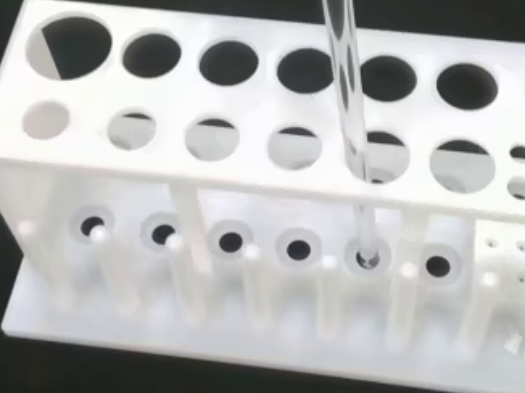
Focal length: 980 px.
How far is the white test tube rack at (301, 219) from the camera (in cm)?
37.7
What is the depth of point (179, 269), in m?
0.347
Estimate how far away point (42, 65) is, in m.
0.369
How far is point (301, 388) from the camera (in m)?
0.375
